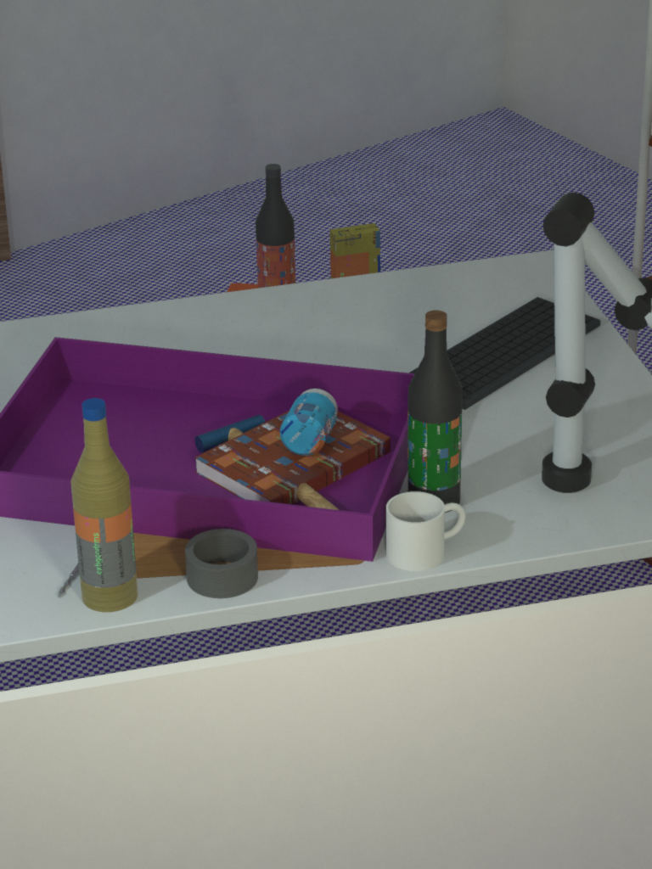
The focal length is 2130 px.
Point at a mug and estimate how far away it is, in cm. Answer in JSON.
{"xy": [418, 529], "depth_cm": 289.4}
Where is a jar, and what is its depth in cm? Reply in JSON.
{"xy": [309, 422], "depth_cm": 309.4}
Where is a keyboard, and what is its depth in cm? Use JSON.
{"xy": [506, 349], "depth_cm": 342.9}
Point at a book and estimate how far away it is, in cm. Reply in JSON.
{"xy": [284, 470], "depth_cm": 310.4}
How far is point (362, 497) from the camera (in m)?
3.085
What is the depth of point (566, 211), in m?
2.870
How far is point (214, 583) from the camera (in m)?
2.869
